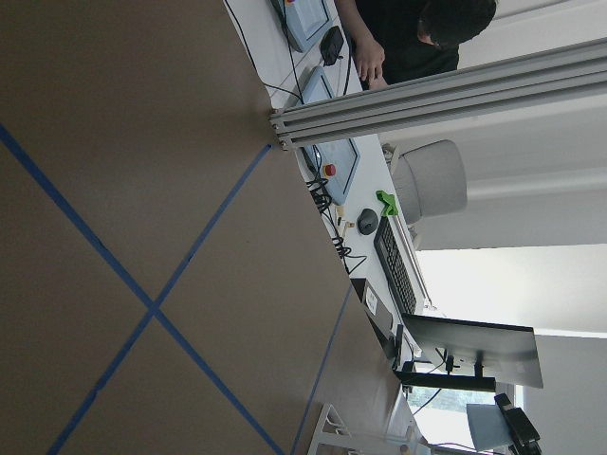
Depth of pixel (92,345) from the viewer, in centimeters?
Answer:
43.4 centimeters from the camera.
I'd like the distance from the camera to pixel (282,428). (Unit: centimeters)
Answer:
It's about 71.0 centimeters away.
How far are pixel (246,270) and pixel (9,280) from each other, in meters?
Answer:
Just about 0.328 meters.
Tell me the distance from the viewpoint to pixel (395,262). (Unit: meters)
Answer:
About 1.535 meters from the camera.
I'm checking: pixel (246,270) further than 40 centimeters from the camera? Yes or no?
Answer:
Yes.
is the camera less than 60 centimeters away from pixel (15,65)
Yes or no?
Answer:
Yes.
